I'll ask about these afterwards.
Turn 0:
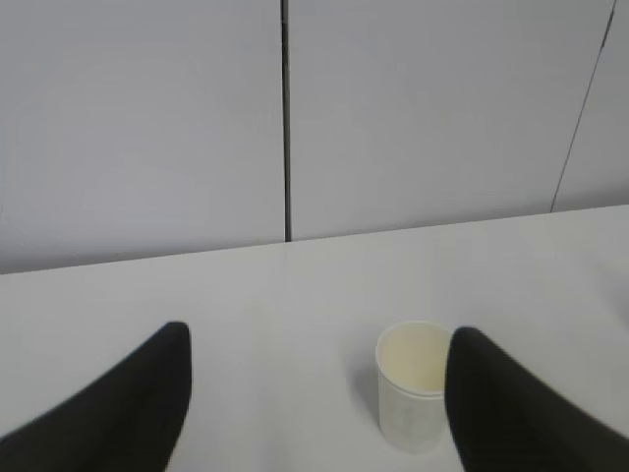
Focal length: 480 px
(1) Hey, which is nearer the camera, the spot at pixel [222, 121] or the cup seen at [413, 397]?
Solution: The cup seen at [413, 397] is closer.
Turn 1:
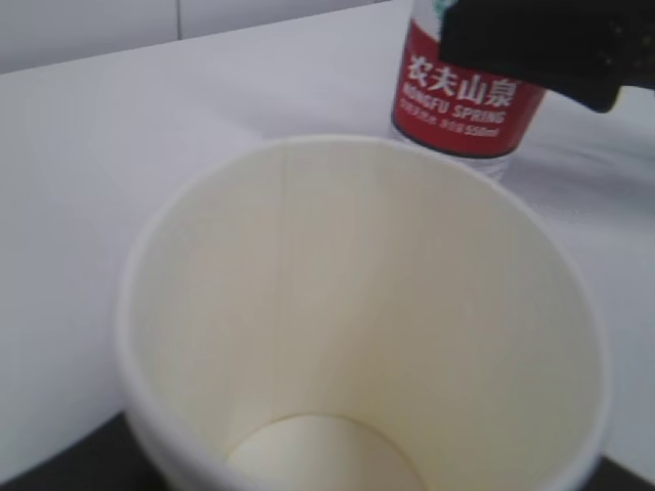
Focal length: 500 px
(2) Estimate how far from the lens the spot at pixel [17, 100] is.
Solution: Roughly 0.291 meters.
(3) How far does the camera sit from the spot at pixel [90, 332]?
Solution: It's roughly 0.167 meters from the lens.
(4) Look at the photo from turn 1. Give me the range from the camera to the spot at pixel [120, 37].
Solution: Approximately 0.380 meters.
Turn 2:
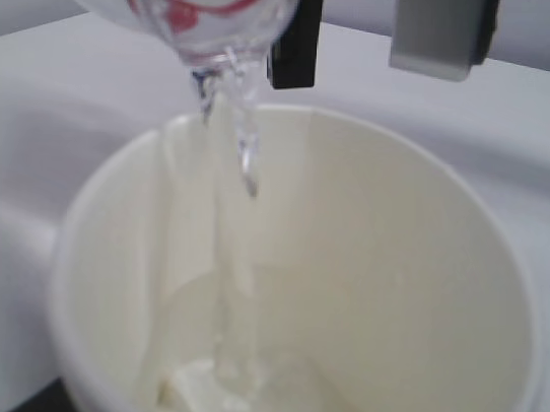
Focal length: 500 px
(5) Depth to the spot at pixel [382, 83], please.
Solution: It's roughly 0.442 meters from the lens.
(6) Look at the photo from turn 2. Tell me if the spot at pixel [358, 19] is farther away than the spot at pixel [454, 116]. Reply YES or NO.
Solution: YES
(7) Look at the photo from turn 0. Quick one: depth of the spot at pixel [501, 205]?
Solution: Its depth is about 0.672 meters.
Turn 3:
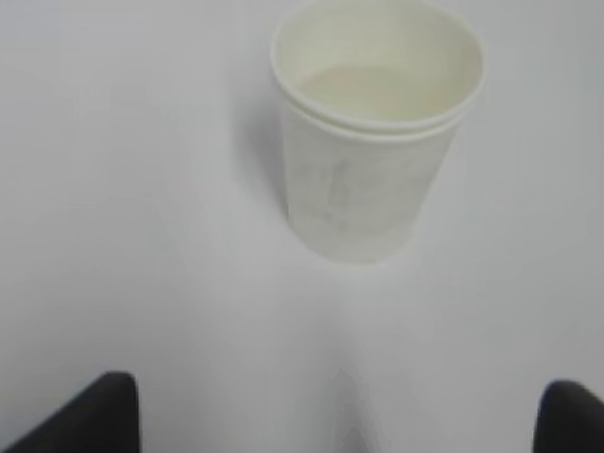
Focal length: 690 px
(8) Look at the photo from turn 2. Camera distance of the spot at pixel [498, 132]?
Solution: About 0.380 meters from the camera.
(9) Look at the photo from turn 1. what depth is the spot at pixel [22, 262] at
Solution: Around 0.189 meters.
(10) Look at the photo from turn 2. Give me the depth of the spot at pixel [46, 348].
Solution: Close to 0.177 meters.
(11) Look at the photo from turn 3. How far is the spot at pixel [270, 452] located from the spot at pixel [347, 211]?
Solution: I get 0.084 meters.
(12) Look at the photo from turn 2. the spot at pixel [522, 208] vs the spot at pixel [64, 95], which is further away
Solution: The spot at pixel [64, 95] is farther.
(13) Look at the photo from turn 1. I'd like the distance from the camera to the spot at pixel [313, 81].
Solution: I'd say 0.375 meters.
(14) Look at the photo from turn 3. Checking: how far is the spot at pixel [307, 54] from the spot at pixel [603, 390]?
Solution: Close to 0.159 meters.
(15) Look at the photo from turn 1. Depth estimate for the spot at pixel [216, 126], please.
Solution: Close to 0.297 meters.
